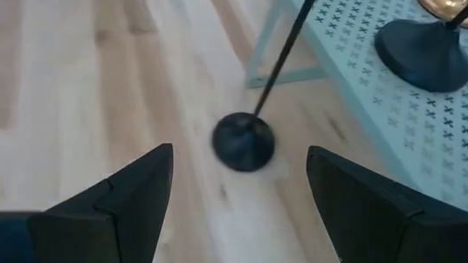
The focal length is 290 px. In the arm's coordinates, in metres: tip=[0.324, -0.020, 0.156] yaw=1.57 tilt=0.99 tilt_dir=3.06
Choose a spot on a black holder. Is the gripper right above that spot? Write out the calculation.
Black holder: pixel (420, 52)
Going straight down, the gripper lands at: (202, 243)
Offset right in the picture: about 0.132 m
Offset up in the picture: about 0.094 m
Picture right, in the arm's axes = (cos(yaw), sin(yaw)) = (cos(1.57), sin(1.57)) = (0.001, 1.000)
Picture up, in the arm's axes = (-sin(yaw), cos(yaw)) = (-1.000, 0.001)
Move = offset right * picture right + offset up * picture up = 0.132 * (0.001, 1.000) + 0.094 * (-1.000, 0.001) = (-0.094, 0.132) m
Goal = tip + move = (0.324, -0.020) + (-0.094, 0.132) = (0.230, 0.112) m
Distance to move = sqrt((-0.094)^2 + 0.132^2) = 0.162 m
Lined up (within 0.02 m)? 0.162 >= 0.02, so no
